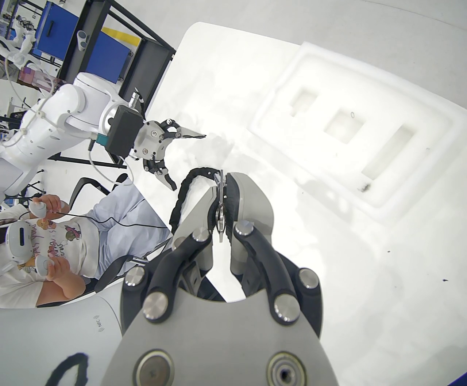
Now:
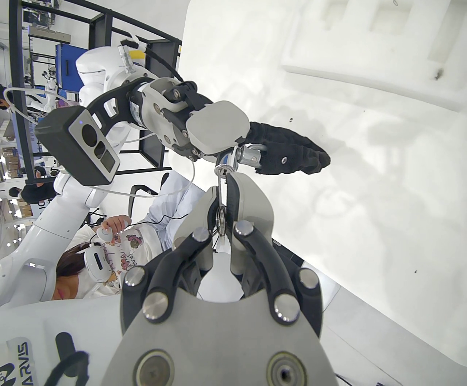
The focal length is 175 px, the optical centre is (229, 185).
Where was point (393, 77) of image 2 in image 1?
[330, 177]
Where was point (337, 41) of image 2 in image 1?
[297, 129]
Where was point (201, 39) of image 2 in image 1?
[189, 67]
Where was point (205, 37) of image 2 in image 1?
[193, 67]
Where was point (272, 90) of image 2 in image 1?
[238, 143]
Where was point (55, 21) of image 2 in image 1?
out of view
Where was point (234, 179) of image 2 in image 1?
on the gripper
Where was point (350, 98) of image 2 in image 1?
[296, 177]
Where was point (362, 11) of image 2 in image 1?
[324, 112]
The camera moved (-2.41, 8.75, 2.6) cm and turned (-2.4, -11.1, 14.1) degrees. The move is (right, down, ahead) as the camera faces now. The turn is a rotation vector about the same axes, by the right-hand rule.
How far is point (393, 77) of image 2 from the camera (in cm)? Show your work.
Same point in image 1: (330, 177)
Lens distortion: too large to triangulate
Depth by eye ≈ 24.3 cm
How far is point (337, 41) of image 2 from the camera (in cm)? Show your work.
Same point in image 1: (297, 129)
Lens distortion: too large to triangulate
Depth by eye ≈ 28.4 cm
